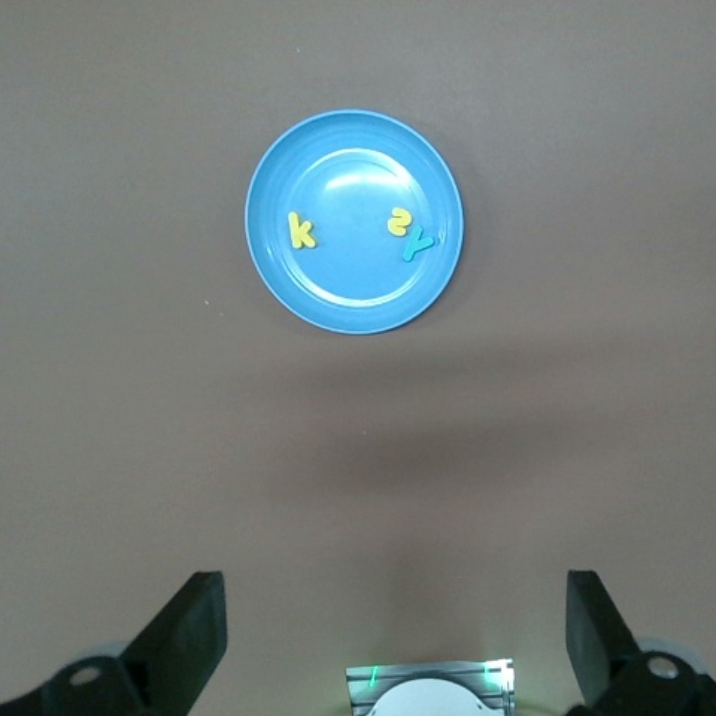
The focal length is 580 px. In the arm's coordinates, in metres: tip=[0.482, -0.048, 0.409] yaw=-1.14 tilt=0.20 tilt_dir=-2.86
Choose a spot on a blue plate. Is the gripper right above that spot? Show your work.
Blue plate: at (355, 209)
Where the gripper would land: (435, 309)
Error right in the image ≈ -0.072 m
Error up in the image ≈ 0.096 m
Image right, in the arm's axes = (cos(yaw), sin(yaw)) = (cos(-1.14), sin(-1.14)) = (0.418, -0.909)
Image up, in the arm's axes = (-sin(yaw), cos(yaw)) = (0.909, 0.418)
Move = error right × image right + error up × image up = -0.072 × (0.418, -0.909) + 0.096 × (0.909, 0.418) = (0.057, 0.106) m
Target = tip + move = (0.482, -0.048) + (0.057, 0.106) = (0.539, 0.058) m
Length of the move = √(0.057² + 0.106²) = 0.120 m
Lined up (within 0.02 m)? 0.120 ≥ 0.02, so no
